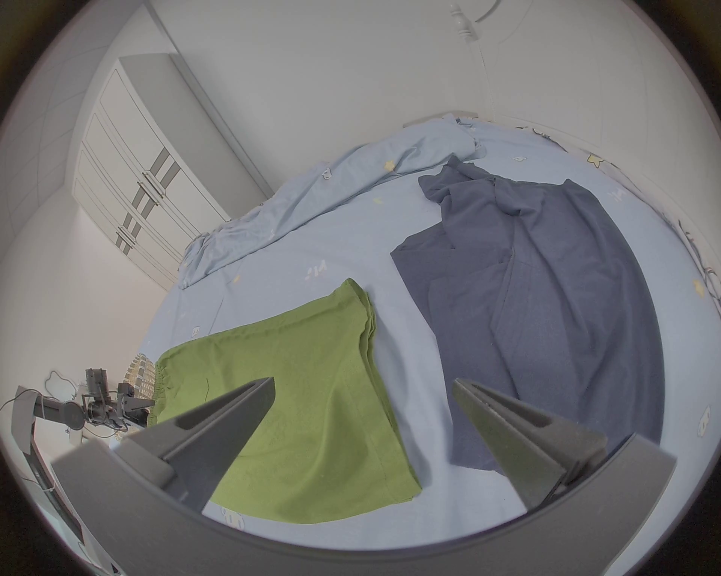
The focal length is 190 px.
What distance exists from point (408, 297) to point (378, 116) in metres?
1.405

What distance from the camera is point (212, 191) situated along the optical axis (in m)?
0.948

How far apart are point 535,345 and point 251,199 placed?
5.495ft

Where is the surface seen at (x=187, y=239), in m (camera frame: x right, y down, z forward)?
(-1.319, -0.375, 1.151)

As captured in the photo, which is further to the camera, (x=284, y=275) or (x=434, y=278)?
(x=284, y=275)

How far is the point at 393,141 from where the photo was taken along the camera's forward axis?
0.492 metres

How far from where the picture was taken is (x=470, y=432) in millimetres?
119

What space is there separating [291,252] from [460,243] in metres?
0.361

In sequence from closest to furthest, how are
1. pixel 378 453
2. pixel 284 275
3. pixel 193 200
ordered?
pixel 378 453
pixel 284 275
pixel 193 200

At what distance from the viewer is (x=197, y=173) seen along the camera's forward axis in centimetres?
84.2

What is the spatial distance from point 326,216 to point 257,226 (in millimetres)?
269

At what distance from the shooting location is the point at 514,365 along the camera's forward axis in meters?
0.132

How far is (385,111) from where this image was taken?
100.5cm

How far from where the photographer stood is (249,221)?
0.653 m

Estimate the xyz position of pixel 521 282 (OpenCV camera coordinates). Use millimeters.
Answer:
(172, -6, 171)

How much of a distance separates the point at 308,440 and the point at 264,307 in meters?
0.257

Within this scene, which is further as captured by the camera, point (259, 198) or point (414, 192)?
point (259, 198)

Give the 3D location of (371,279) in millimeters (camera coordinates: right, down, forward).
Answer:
(16, -12, 283)

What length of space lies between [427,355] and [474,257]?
0.133 m

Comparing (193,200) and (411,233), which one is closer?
(411,233)

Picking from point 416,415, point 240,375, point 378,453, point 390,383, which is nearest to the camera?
point 378,453

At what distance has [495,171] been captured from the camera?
1.088 ft

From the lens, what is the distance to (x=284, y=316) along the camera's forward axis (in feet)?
0.945
